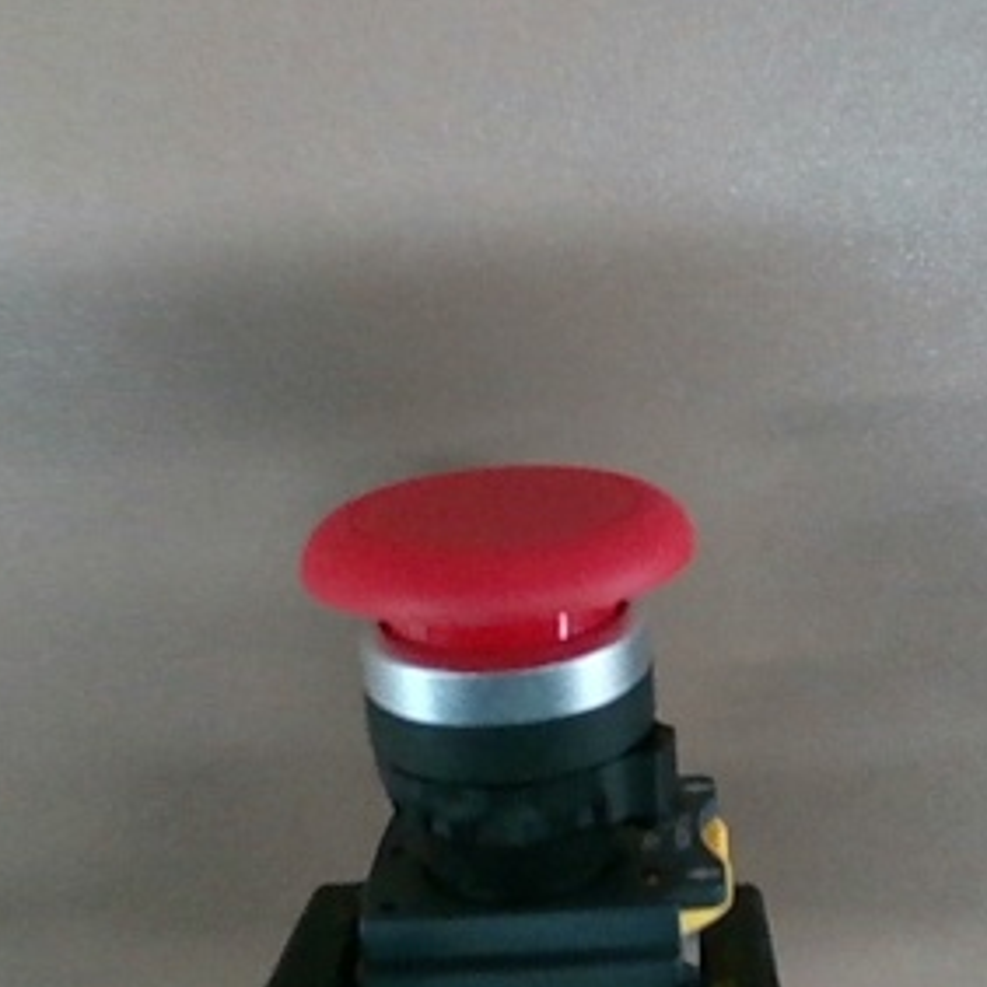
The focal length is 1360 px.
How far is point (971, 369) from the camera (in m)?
0.193
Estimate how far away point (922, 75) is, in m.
0.187
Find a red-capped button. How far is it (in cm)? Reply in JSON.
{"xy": [502, 565], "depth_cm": 13.1}
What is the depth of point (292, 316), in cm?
19.8
